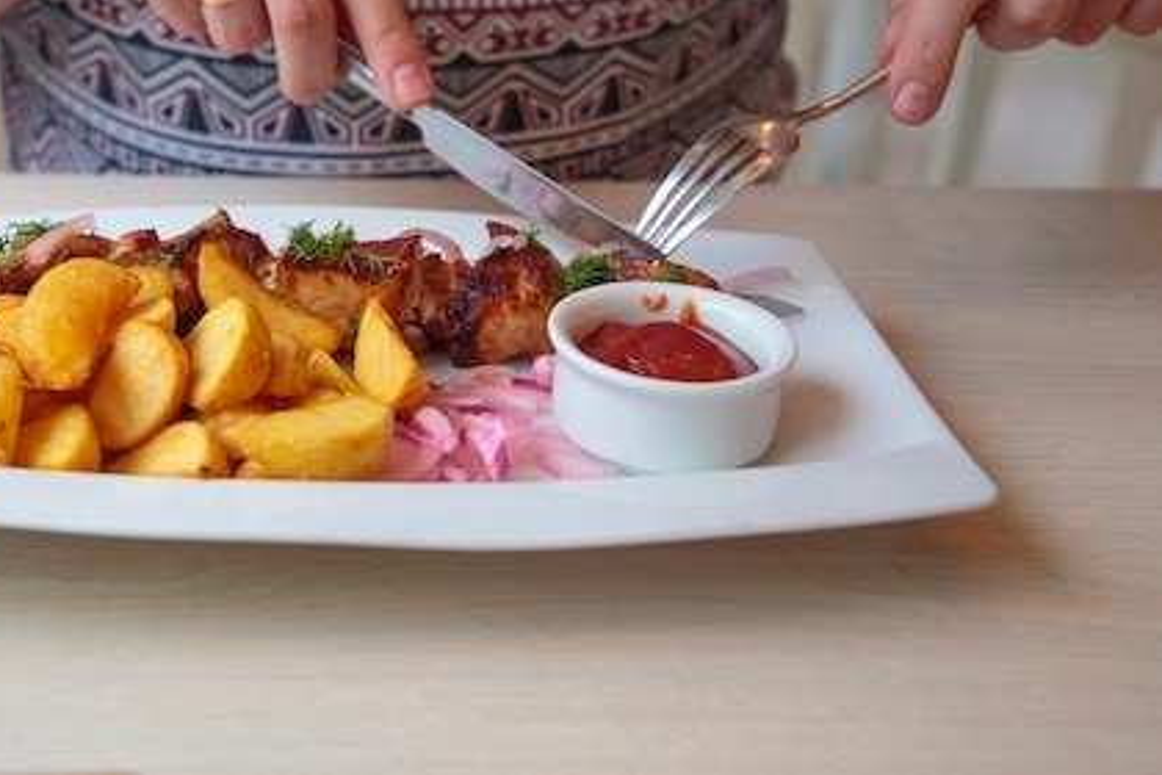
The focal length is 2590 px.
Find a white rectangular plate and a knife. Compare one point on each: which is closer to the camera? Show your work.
White rectangular plate: pixel (800, 482), depth ≈ 61.9 cm
Knife: pixel (504, 172), depth ≈ 73.7 cm
Compare the depths: 61.9 < 73.7
Closer to the camera: white rectangular plate
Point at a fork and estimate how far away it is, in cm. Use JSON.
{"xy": [731, 164], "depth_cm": 76.2}
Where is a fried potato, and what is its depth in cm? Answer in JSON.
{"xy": [319, 441], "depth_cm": 61.7}
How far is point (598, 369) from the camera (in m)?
0.637
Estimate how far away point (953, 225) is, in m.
0.819
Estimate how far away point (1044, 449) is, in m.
0.676
